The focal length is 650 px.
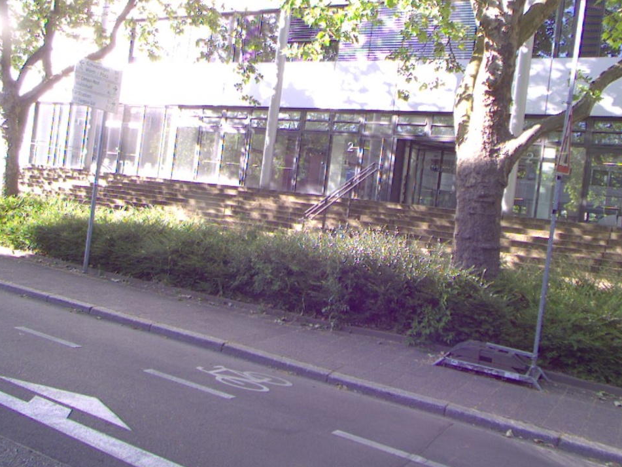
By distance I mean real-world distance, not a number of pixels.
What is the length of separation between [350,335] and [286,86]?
1736cm

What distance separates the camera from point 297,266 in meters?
9.60

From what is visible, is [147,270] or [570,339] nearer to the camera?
[570,339]

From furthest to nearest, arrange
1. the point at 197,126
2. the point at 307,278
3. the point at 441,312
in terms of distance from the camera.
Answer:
the point at 197,126 > the point at 307,278 > the point at 441,312

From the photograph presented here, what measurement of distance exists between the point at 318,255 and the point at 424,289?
5.64 feet

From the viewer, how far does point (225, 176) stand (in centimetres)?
3031

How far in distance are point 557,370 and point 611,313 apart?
934 millimetres

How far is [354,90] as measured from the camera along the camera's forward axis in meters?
23.3

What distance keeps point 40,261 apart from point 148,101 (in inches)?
688

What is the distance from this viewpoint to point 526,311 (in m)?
8.06

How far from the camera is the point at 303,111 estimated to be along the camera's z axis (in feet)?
80.4

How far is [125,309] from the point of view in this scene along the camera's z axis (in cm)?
874

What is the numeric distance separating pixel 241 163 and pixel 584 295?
1874cm

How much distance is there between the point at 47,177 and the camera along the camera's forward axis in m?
24.0

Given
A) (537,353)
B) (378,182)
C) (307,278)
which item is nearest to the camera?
(537,353)

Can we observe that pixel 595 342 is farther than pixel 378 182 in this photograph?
No

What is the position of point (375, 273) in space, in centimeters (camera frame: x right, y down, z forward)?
(87, 52, 884)

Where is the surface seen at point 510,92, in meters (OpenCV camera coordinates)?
(2.68, -1.83, 8.79)

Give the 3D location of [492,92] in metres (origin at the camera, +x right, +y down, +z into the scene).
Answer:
(2.40, -1.80, 8.66)

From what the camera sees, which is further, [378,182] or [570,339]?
[378,182]

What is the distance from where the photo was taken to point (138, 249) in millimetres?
11271

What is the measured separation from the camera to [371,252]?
9.28 metres

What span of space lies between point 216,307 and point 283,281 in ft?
3.66
